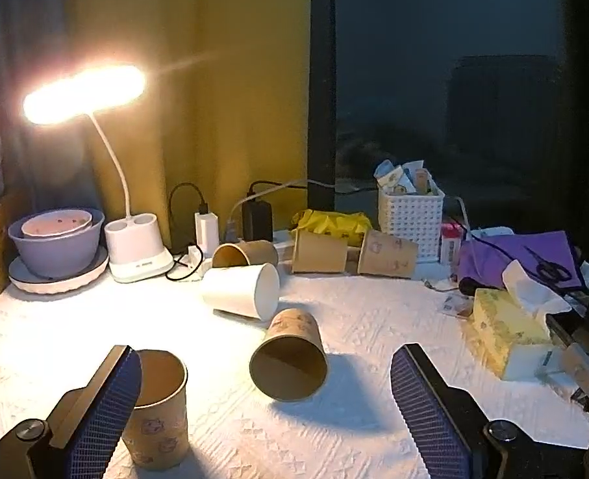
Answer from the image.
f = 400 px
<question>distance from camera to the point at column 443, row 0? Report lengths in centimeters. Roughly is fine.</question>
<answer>69</answer>
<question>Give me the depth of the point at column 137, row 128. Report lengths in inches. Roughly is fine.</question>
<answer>22</answer>
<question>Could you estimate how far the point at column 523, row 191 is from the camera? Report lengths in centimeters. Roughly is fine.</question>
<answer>88</answer>
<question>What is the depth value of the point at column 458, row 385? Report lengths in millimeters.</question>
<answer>363</answer>
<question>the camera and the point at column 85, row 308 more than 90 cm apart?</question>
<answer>No</answer>
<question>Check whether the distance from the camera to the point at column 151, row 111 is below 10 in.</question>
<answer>No</answer>
